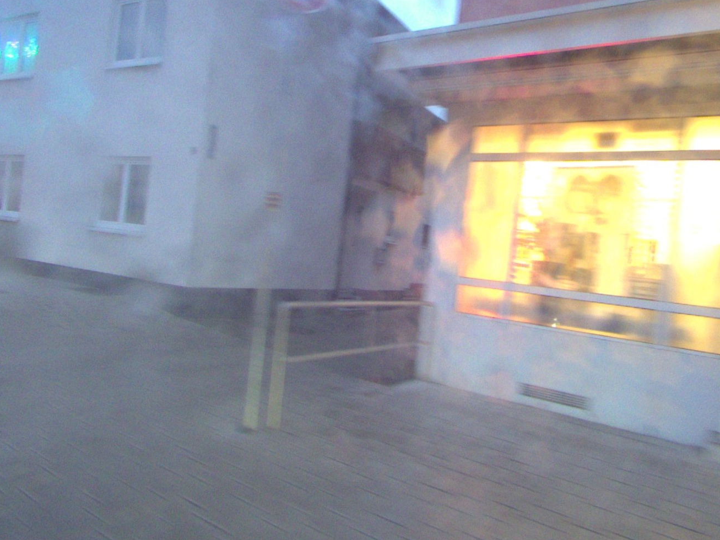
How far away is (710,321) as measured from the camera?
15.1 feet

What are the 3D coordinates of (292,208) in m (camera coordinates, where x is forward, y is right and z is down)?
(10.59, -1.28, -1.14)

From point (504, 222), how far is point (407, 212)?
8.82 metres

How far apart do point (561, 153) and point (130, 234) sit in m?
7.13

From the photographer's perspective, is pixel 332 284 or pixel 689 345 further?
pixel 332 284

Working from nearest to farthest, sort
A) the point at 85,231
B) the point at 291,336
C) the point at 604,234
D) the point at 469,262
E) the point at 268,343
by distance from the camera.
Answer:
1. the point at 604,234
2. the point at 469,262
3. the point at 268,343
4. the point at 291,336
5. the point at 85,231

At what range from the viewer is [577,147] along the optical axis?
17.6 ft

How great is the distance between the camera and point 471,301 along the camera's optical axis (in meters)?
6.13

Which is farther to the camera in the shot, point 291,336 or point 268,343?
point 291,336

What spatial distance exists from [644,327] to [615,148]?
168 cm

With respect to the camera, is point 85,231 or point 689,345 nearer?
point 689,345

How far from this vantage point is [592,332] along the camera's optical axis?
5.16 meters

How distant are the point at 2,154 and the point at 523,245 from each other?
1096cm

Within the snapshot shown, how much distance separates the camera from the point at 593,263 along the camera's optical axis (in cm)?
527

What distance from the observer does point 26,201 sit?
11.1 m

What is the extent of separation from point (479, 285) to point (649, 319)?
68.4 inches

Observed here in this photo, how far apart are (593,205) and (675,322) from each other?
1305mm

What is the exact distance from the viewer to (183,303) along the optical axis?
870cm

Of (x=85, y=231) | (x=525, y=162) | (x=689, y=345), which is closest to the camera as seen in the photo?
(x=689, y=345)

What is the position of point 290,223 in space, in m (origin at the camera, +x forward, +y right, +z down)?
(10.49, -1.32, -0.85)

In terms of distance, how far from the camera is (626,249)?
16.6 ft

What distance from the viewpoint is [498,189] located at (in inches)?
233

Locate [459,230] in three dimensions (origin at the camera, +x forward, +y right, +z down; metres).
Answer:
(6.12, 1.13, -0.43)
